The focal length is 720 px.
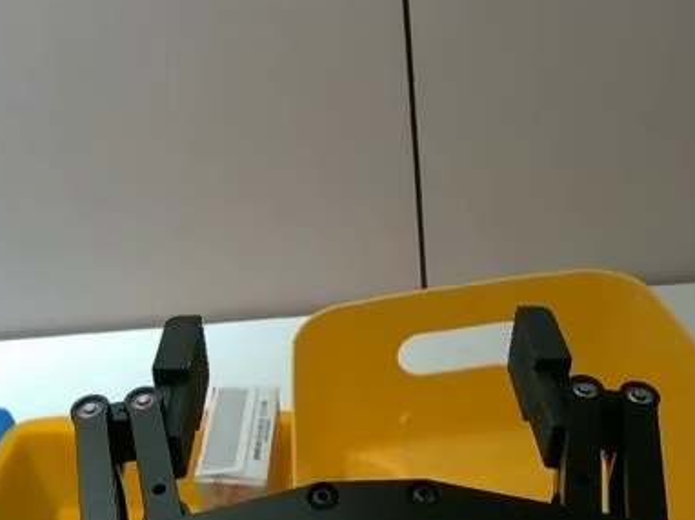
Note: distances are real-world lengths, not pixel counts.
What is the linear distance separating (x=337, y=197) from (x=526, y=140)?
0.15 metres

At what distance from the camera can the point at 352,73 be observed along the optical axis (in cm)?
50.0

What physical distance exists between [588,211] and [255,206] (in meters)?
0.26

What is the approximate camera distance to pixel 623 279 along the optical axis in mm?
407

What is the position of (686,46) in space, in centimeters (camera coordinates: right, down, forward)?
(23.2, -14.6, 49.3)

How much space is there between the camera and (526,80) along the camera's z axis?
1.659 feet

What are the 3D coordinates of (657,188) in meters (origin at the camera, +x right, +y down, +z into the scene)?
(0.237, -0.055, 0.553)

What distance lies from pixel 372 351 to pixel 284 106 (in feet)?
0.64

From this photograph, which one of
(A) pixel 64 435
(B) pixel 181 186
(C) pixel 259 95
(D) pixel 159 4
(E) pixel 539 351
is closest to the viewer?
(E) pixel 539 351

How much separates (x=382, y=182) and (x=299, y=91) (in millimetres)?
95

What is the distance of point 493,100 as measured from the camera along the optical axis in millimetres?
513

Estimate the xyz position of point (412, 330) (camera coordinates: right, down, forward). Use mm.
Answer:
(38, 41, 422)

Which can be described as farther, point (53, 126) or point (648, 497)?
point (53, 126)

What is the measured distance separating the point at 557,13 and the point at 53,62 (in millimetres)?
346

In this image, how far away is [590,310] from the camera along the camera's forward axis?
42.4 cm

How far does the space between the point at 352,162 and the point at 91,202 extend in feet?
0.67

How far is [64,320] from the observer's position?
0.62 metres

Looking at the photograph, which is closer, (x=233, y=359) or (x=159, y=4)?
(x=159, y=4)

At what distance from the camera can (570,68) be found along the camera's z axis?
0.50 metres

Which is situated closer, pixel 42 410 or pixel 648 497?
pixel 648 497

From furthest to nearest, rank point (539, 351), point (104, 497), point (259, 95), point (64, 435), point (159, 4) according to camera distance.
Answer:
1. point (259, 95)
2. point (159, 4)
3. point (64, 435)
4. point (539, 351)
5. point (104, 497)

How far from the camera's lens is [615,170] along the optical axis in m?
0.54

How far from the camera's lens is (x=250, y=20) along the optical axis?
478 millimetres
